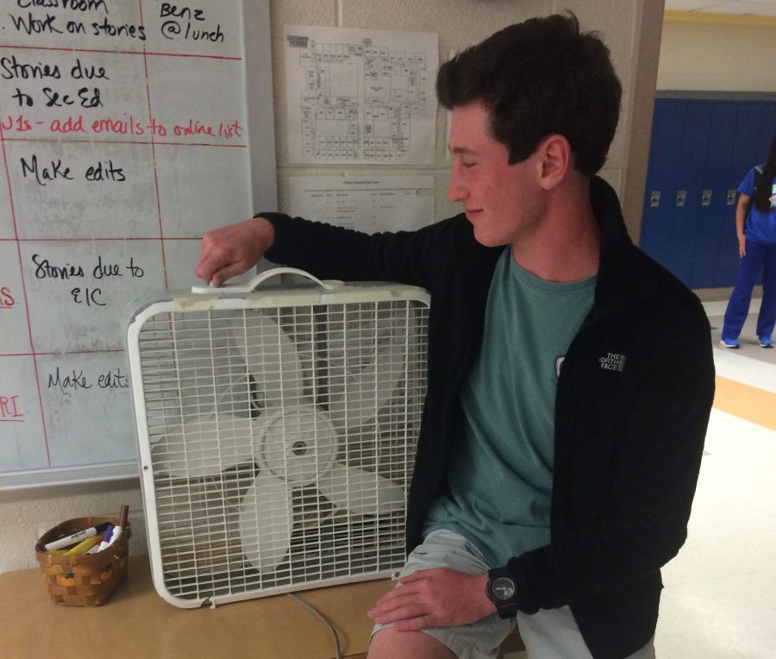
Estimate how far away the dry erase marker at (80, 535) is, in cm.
110.8
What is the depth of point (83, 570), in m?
1.068
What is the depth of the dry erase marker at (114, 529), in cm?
113.0
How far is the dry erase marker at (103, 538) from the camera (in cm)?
110.9
